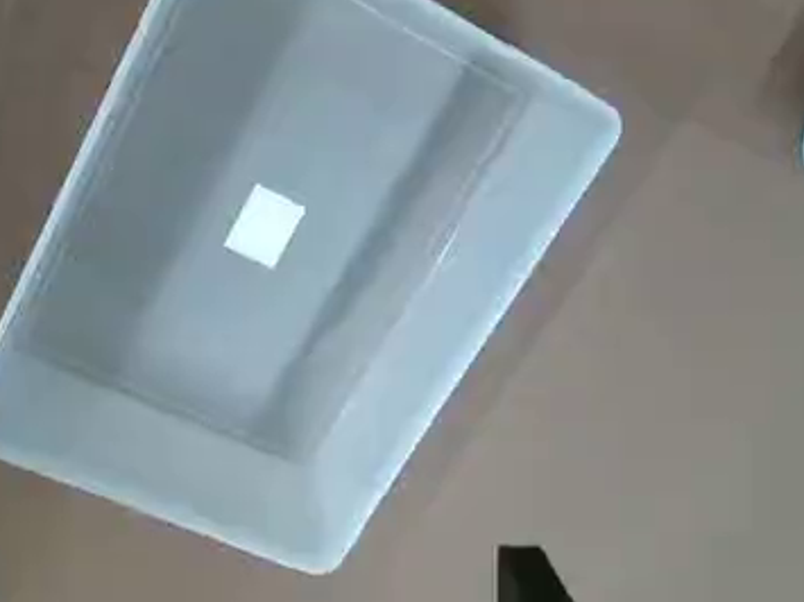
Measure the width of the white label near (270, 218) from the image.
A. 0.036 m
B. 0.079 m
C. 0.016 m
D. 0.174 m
A
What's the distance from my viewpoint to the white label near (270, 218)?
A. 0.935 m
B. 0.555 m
B
